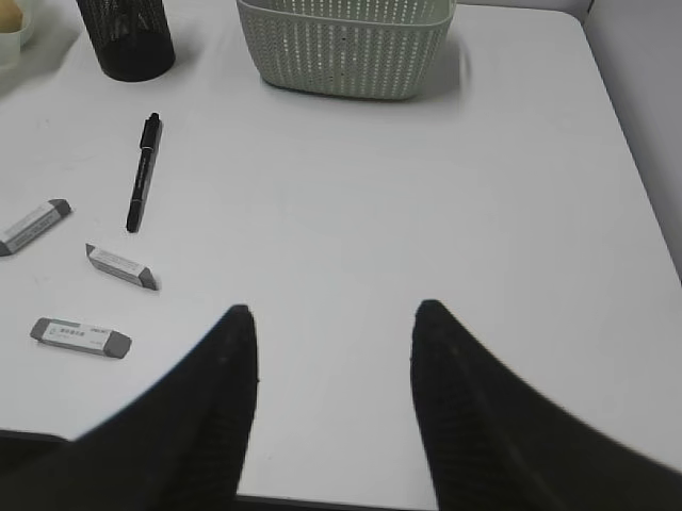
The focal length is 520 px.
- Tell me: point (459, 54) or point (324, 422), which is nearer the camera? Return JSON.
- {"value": "point (324, 422)"}
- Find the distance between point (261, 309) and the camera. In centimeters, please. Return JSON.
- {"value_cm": 37.6}
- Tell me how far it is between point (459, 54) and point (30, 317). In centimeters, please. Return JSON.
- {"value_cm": 47.5}
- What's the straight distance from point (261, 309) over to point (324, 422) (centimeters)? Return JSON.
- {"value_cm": 9.2}
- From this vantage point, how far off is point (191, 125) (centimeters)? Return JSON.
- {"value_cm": 49.1}
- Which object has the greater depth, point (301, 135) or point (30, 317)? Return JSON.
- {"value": "point (301, 135)"}
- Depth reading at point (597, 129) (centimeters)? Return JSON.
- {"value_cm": 50.5}
